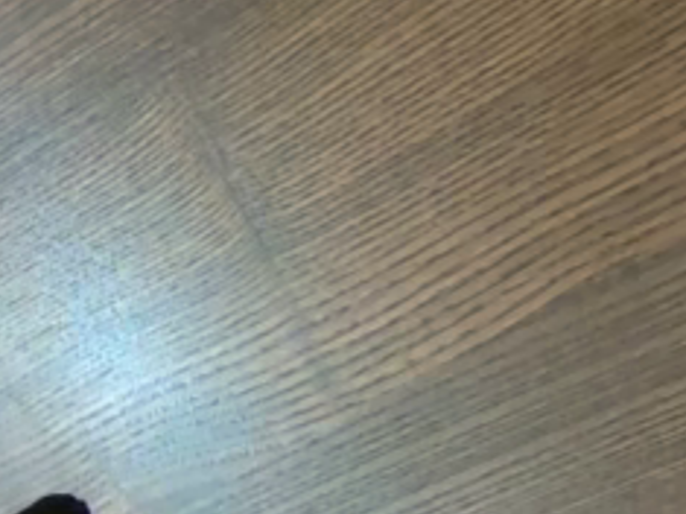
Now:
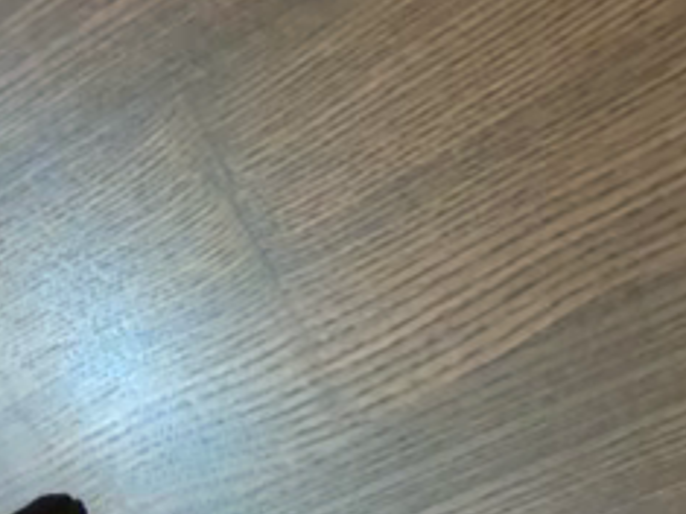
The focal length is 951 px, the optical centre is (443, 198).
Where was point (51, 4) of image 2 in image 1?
out of view
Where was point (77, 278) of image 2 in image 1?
[70, 260]
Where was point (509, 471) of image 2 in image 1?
[505, 451]
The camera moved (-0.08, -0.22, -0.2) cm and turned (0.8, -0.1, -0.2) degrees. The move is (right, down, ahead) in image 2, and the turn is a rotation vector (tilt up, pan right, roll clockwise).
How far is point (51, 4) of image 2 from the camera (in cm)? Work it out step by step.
In image 1: out of view, so can't triangulate
Depth ≈ 25.9 cm
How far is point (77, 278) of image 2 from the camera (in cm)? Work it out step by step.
In image 1: (70, 260)
Lens distortion: small
With the camera's turn undone = (70, 260) rotated by (-0.8, 0.1, 0.2) degrees = (71, 272)
Disparity in x = 71 − 77 = -6 px, too small to triangulate
Depth ≈ 26.6 cm
